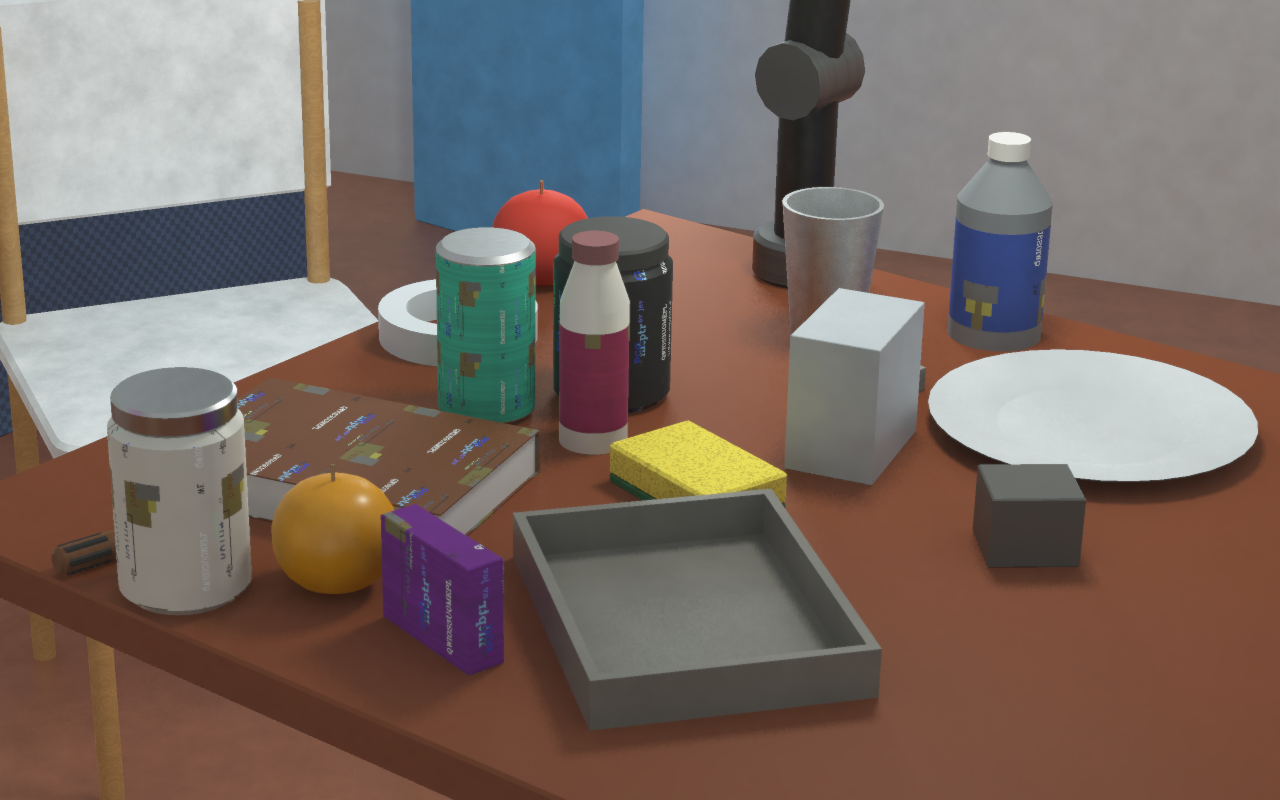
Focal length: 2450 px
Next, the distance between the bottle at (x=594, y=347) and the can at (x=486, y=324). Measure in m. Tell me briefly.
Close to 0.08m.

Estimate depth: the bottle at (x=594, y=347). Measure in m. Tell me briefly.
The bottle at (x=594, y=347) sits about 1.58m away.

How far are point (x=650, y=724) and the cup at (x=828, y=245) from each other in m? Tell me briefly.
That's roughly 0.53m.

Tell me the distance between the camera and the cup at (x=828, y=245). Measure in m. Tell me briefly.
1.73m or so.

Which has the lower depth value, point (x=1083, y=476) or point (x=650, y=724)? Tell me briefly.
That would be point (x=650, y=724).

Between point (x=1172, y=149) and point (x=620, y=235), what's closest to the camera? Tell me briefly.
Point (x=620, y=235) is closest.

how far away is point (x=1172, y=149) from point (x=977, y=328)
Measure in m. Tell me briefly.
Looks like 2.66m.

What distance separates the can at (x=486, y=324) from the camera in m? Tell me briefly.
The camera is 1.61m from the can at (x=486, y=324).

